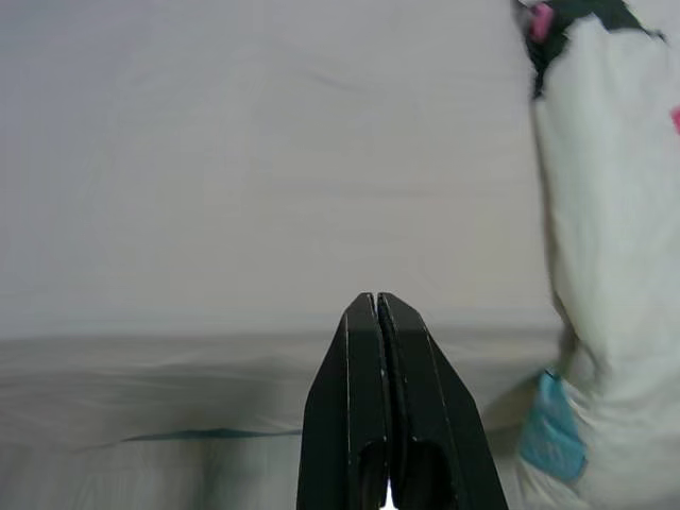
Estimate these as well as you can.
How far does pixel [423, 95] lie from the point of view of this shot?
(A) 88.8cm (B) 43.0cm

B

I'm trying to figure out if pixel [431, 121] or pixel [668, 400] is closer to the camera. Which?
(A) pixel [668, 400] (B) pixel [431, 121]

A

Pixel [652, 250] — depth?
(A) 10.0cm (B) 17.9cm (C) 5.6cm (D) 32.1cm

D

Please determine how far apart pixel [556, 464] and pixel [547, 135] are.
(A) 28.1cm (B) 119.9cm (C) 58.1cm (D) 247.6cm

A

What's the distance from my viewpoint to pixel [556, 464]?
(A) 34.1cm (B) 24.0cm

A

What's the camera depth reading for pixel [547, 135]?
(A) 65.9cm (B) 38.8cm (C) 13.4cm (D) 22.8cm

B

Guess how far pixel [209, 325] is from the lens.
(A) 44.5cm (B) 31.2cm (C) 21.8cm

B

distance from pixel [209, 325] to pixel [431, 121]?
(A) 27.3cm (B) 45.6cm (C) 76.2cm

A

